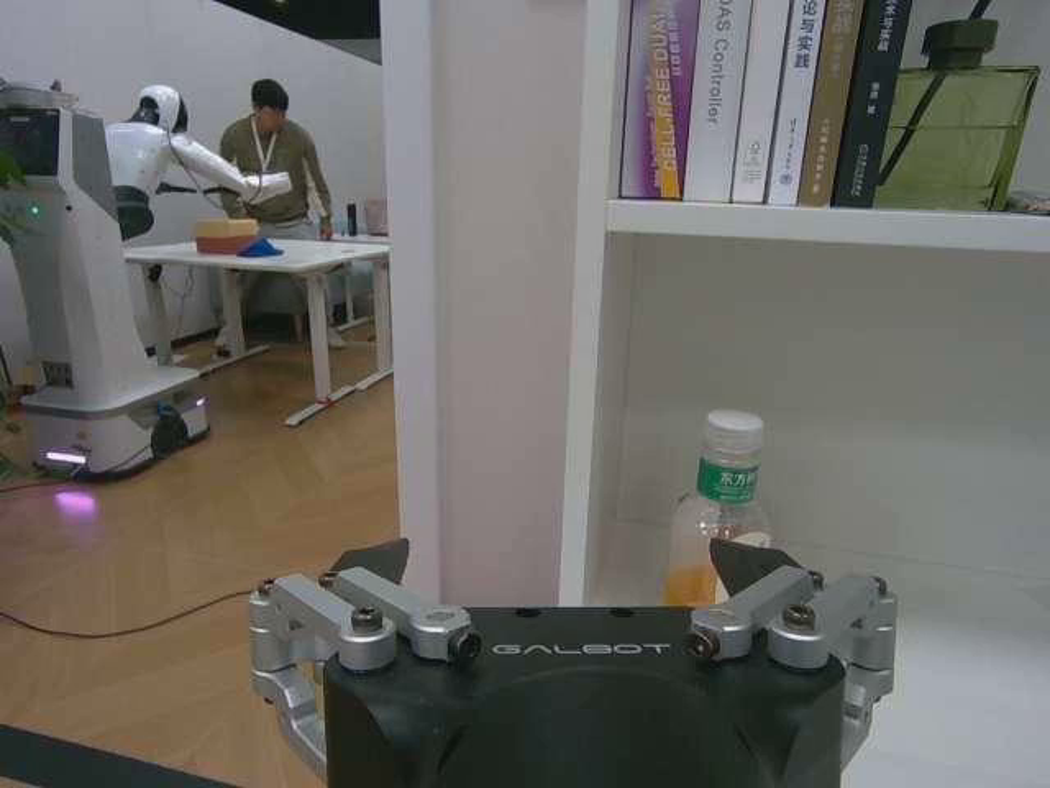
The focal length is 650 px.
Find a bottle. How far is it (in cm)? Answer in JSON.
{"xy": [724, 509], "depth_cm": 45.0}
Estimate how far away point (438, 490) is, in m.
0.765
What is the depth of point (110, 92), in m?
3.144
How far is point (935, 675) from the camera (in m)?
0.504
